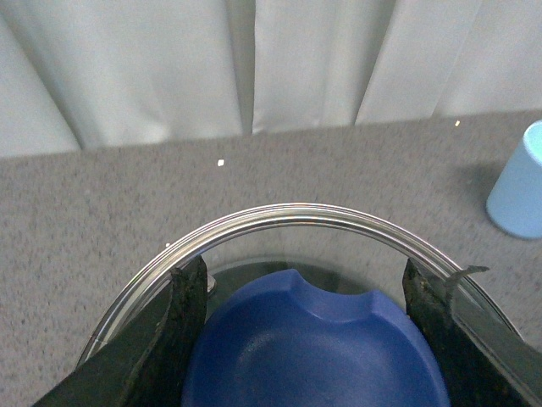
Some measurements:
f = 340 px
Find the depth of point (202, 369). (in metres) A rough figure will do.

0.08

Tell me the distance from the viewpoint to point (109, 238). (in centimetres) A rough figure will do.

30

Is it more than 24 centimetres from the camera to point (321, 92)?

yes

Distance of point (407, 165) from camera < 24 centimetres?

no

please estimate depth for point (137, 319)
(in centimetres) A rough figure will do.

7

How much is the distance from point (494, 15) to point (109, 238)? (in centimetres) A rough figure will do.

42

